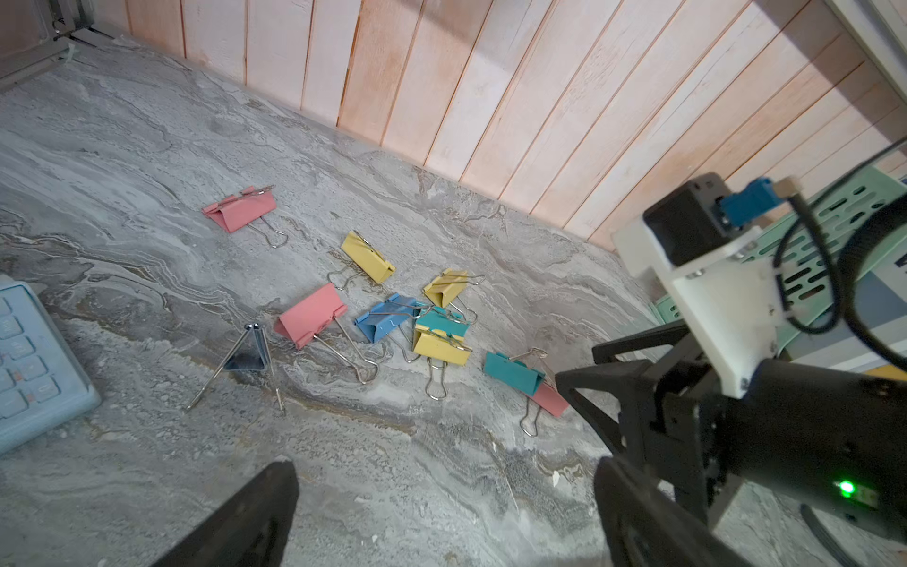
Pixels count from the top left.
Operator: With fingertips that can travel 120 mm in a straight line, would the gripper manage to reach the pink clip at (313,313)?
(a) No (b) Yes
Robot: a
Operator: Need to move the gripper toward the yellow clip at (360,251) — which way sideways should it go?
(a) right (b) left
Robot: b
